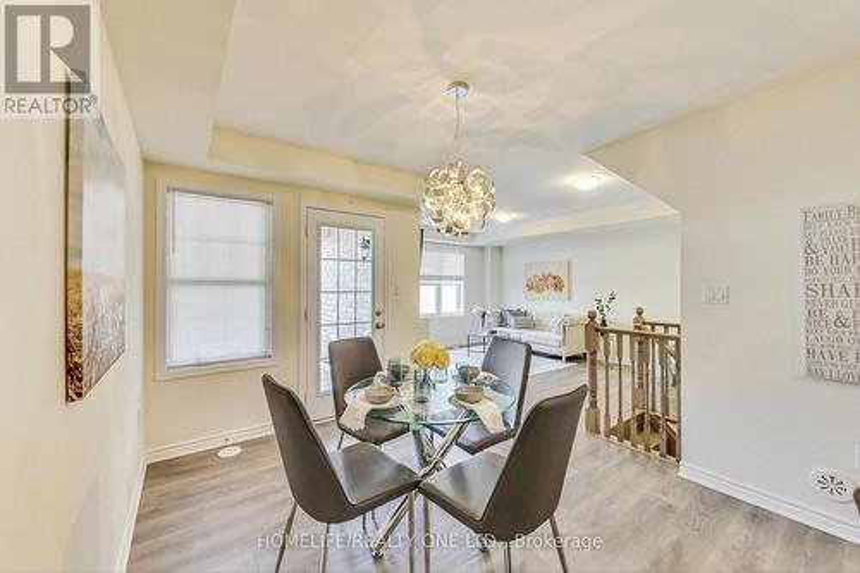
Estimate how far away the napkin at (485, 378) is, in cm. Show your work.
Opposite edges: (474, 377), (498, 380)
Real span ~ 15.1 cm
Span in the image = sqrt((498 - 474)**2 + (380 - 377)**2) = 24 px
Focal length ~ 370 px
Depth = focal length * real span / span in the image = 370 * 15.1 / 24 = 232.8 cm
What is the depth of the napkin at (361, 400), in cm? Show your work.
Opposite edges: (339, 423), (387, 377)
Real span ~ 31.8 cm
Span in the image = sqrt((387 - 339)**2 + (423 - 377)**2) = 66 px
Depth = focal length * real span / span in the image = 370 * 31.8 / 66 = 178.3 cm
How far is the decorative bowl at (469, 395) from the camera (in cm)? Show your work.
Opposite edges: (454, 394), (484, 394)
Real span ~ 14.8 cm
Span in the image = 484 - 454 = 30 px
Depth = focal length * real span / span in the image = 370 * 14.8 / 30 = 182.5 cm
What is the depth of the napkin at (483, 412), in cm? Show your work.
Opposite edges: (458, 399), (494, 433)
Real span ~ 22.8 cm
Span in the image = sqrt((494 - 458)**2 + (433 - 399)**2) = 50 px
Depth = focal length * real span / span in the image = 370 * 22.8 / 50 = 168.7 cm
